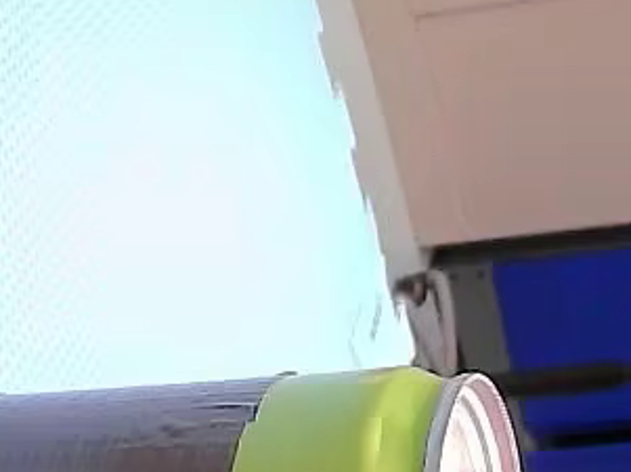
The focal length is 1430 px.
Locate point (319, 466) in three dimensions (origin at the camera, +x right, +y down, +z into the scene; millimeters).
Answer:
(1, 27, 166)

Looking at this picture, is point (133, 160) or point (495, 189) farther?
point (495, 189)

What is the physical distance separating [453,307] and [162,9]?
90.37 inches

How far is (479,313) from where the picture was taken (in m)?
2.735

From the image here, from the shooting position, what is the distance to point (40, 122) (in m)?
0.367

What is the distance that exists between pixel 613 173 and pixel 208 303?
217.0cm

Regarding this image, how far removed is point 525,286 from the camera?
2.691m

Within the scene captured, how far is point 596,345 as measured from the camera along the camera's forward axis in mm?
2695

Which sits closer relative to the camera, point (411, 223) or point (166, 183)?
point (166, 183)

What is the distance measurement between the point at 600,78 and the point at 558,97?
0.090 m

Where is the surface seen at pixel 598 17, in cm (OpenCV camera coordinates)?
(50.6, -37.8, 240.8)

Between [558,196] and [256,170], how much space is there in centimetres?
214.2

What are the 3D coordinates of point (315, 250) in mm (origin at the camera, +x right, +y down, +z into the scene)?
(0, 6, 554)

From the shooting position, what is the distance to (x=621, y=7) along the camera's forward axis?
2388 mm

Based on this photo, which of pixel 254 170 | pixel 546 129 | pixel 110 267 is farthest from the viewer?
pixel 546 129

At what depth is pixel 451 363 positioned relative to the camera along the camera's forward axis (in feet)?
8.638

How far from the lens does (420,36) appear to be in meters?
2.524

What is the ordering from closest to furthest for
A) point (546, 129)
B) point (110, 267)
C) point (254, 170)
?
point (110, 267)
point (254, 170)
point (546, 129)

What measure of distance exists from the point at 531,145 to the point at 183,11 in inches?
84.42

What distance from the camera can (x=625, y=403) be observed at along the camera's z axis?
2834 mm

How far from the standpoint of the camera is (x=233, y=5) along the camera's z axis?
1.658 feet

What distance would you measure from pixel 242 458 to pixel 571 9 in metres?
2.333

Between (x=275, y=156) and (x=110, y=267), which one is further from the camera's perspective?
(x=275, y=156)
